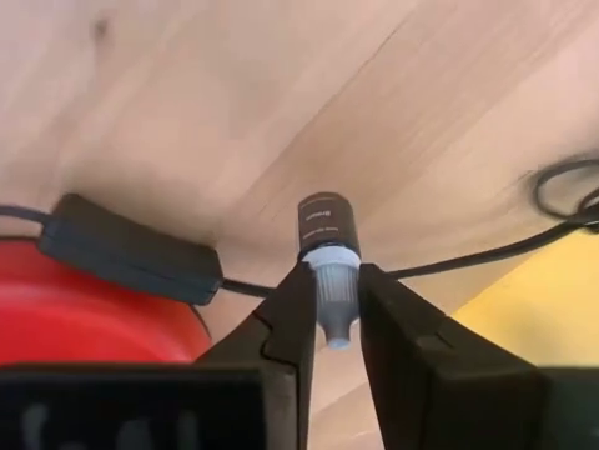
The segment joining the tiny food coloring bottle at (327, 228) and the point at (555, 174) has a length of 4.1 inches.
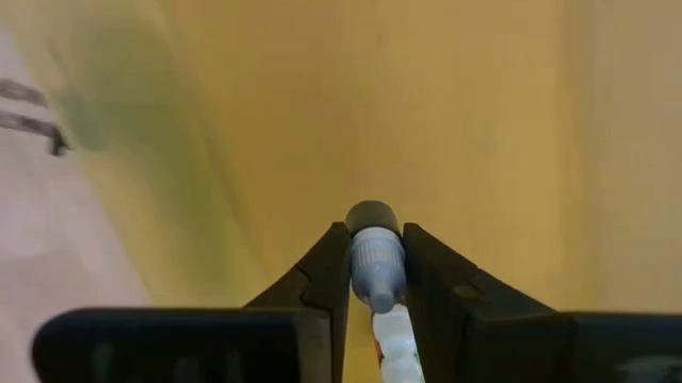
The segment joining the point at (530, 162) and the grey-capped food coloring bottle at (374, 259) has a length of 4.3 inches.
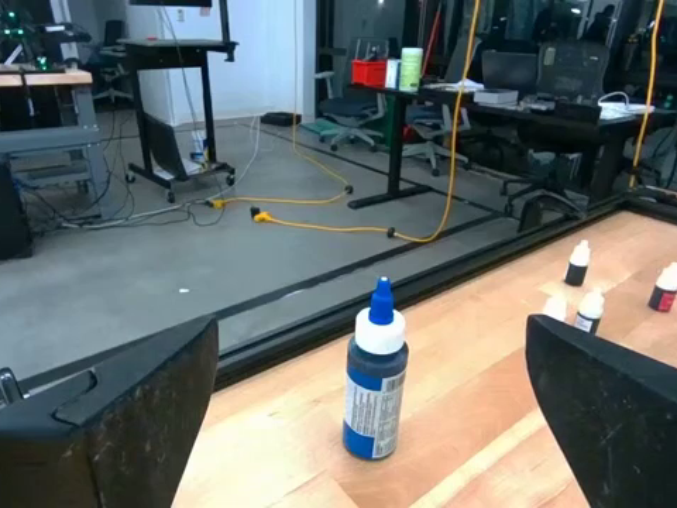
The segment joining the blue-capped bottle at (374, 373) and the point at (398, 74) has a length of 98.0 inches.
